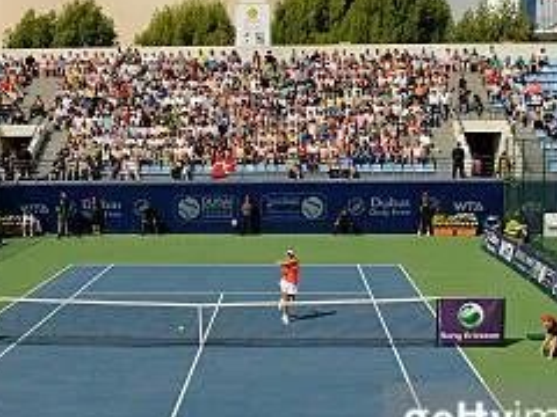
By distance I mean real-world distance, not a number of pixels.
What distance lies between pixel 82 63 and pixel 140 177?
1495cm

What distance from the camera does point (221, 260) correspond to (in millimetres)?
34740

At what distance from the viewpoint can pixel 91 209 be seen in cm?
4220

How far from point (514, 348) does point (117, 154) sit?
1203 inches

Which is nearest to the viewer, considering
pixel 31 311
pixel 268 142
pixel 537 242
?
pixel 31 311

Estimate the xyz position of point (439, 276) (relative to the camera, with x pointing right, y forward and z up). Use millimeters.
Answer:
(4745, 31209, -2029)

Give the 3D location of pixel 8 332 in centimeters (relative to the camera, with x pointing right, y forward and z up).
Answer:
(-610, 2352, -280)

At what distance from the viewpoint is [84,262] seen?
113 ft

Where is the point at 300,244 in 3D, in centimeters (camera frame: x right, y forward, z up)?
(81, 3917, -134)

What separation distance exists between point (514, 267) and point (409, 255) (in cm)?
440

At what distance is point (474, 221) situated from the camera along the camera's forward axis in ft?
136

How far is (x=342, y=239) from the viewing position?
4036 cm

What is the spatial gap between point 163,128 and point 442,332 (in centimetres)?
3191

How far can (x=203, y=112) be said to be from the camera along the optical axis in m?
52.9

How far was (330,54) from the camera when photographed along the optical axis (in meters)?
58.3

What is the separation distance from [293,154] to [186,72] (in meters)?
11.3

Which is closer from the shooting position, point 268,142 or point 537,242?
point 537,242

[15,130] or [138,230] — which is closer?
[138,230]

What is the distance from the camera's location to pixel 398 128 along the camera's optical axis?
50.8 metres

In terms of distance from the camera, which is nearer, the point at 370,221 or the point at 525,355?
the point at 525,355

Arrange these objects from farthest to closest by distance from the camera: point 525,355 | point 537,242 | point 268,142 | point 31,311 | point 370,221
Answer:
point 268,142 > point 370,221 > point 537,242 > point 31,311 > point 525,355

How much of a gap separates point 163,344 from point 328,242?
18.1 meters

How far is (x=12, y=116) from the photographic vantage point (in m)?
53.3
